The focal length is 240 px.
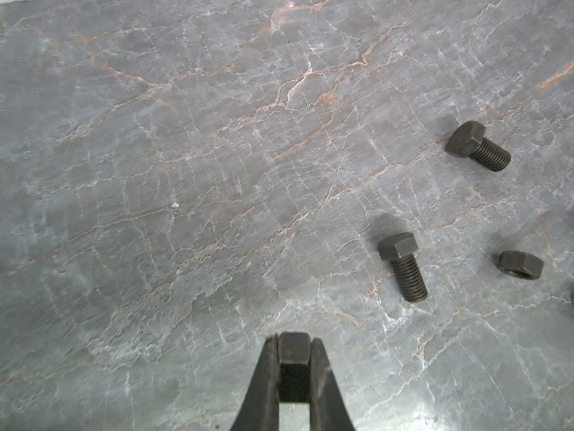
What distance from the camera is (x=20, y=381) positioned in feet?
0.503

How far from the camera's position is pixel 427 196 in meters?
0.180

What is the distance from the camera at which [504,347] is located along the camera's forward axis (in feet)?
0.527

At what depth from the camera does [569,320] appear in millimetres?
165

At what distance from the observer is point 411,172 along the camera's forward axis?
18.4 centimetres

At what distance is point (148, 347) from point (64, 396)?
0.053 metres

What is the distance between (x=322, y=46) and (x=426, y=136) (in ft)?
0.371

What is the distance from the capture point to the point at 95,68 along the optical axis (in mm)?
196

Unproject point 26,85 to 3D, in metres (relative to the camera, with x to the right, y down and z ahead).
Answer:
(-0.202, -0.094, 0.192)

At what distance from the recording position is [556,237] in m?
0.176

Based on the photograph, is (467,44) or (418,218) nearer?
(418,218)

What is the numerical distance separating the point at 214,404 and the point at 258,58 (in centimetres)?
23.9

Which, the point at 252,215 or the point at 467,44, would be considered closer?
the point at 252,215

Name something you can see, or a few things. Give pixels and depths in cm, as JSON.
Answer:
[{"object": "matte black hex-head bolt", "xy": [293, 352], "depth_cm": 8.5}]

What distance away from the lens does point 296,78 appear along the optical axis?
19.8cm

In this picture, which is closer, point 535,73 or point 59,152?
point 59,152

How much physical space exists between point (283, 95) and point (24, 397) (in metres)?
0.253

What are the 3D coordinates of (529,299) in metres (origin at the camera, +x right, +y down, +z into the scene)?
(0.174, 0.056, 0.167)
